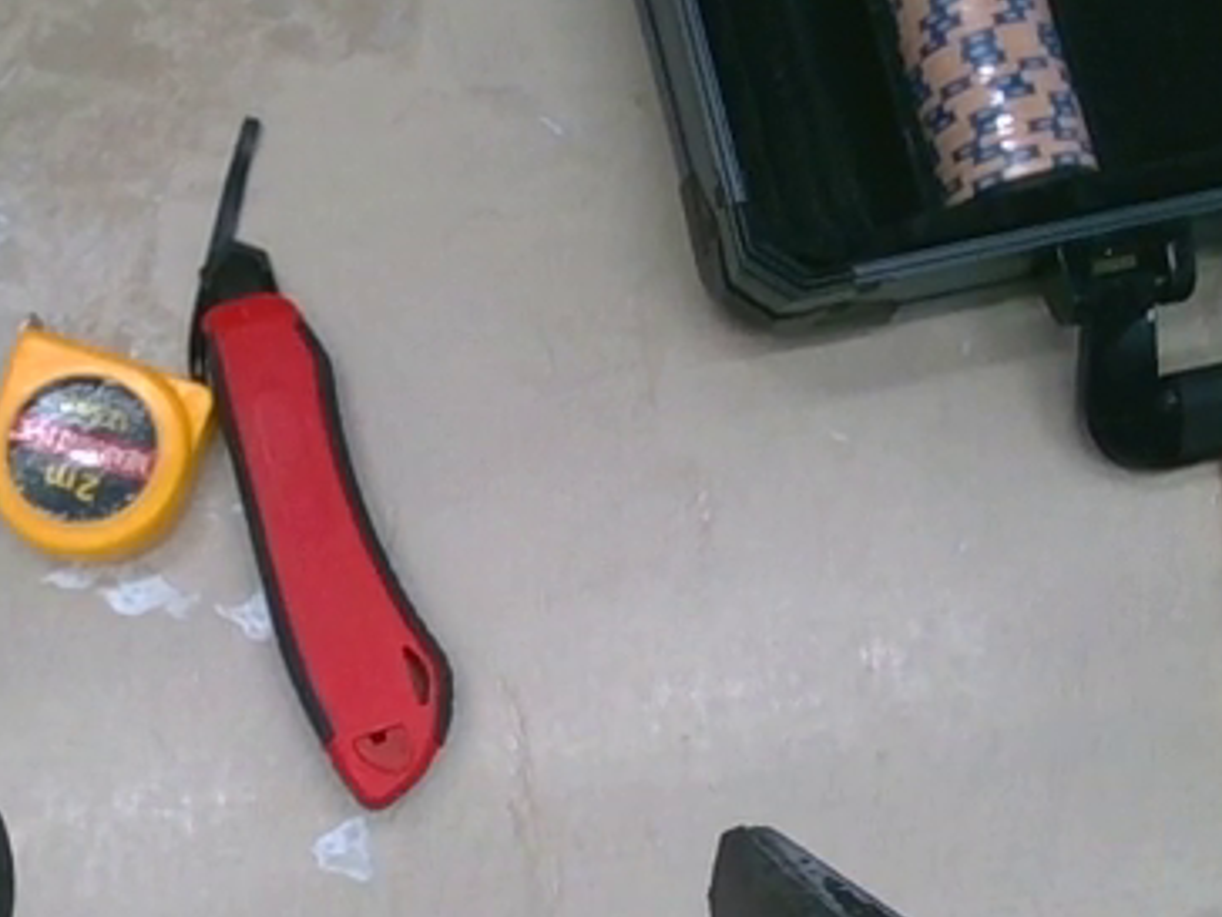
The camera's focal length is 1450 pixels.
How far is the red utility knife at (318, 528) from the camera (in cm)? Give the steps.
Actual size ≈ 16.8 cm
Edge pixels: (215, 230), (409, 789)
Apparent size = √((409 − 215)² + (789 − 230)²) = 592 px
Distance from the camera = focal length × actual size ÷ apparent size = 1450 × 16.8 ÷ 592 = 41.1 cm
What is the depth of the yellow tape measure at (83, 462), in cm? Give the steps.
Actual size ≈ 5.5 cm
Edge pixels: (49, 553), (122, 362)
Apparent size = √((122 − 49)² + (553 − 362)²) = 204 px
Distance from the camera = focal length × actual size ÷ apparent size = 1450 × 5.5 ÷ 204 = 39.1 cm
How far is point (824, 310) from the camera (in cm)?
40.0
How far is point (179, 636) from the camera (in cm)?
40.1
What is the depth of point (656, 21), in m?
0.399
